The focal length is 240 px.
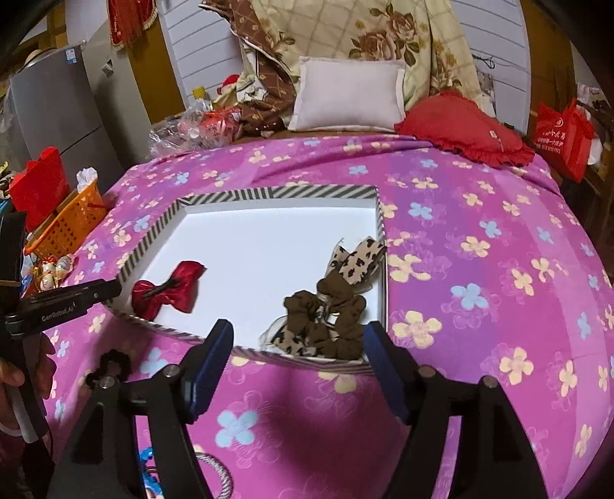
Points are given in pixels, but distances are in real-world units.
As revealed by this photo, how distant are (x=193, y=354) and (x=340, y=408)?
12.7cm

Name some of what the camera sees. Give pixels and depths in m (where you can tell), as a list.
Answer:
- orange basket [68, 223]
- shiny red bow clip [167, 293]: 0.243 m
- red cushion [464, 131]: 0.397 m
- brown scrunchie [327, 319]: 0.181 m
- black scrunchie [111, 365]: 0.199 m
- leopard bow [357, 261]: 0.210 m

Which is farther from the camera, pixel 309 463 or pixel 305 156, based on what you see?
pixel 305 156

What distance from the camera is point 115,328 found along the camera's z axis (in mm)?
239

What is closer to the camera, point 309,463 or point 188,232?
point 309,463

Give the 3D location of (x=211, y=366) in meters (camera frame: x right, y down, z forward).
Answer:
(-0.033, 0.040, 0.081)

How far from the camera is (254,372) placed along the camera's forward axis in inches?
7.25

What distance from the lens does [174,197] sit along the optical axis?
1.539 ft

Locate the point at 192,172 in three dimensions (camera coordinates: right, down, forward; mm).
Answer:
(-279, -241, 556)

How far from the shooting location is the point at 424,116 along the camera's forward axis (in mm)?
495

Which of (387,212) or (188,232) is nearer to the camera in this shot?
(387,212)

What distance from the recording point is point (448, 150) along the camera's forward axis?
1.358 feet

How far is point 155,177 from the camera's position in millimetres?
630

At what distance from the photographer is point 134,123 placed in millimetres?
1133

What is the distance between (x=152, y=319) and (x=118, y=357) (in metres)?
0.07

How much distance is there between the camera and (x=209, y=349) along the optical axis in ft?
0.28

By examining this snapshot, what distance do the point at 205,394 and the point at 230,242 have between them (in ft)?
0.83

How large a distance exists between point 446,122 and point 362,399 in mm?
643
